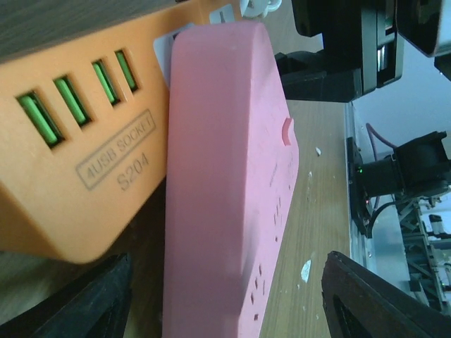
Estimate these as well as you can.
The pink triangular adapter near (225, 183) lies roughly 0.03 m from the fingertips.
